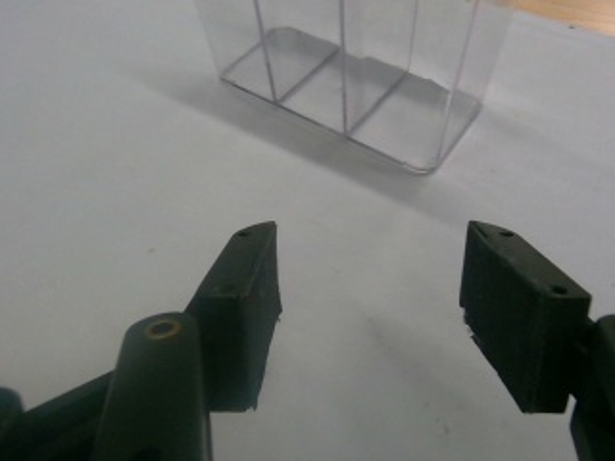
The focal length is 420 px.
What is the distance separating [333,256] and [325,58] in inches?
3.13

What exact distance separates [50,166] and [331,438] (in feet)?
0.575

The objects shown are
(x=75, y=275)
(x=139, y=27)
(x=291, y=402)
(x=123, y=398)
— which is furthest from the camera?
(x=139, y=27)

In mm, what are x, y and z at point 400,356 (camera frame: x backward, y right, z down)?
(-138, 31, 42)

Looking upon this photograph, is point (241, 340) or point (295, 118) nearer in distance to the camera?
point (241, 340)

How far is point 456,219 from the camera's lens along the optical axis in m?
0.165

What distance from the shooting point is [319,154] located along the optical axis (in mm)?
191

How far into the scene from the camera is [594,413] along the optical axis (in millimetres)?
62

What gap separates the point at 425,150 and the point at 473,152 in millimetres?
21

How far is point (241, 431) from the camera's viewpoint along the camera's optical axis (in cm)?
13.1

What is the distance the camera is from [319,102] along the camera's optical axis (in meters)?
0.190

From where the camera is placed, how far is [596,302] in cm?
14.0

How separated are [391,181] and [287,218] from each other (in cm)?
4.7

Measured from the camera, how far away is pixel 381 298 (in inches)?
5.91

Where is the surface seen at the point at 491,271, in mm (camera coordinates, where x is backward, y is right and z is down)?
(-84, 38, 9)

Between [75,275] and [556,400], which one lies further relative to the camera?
[75,275]

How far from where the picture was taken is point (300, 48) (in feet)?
0.564
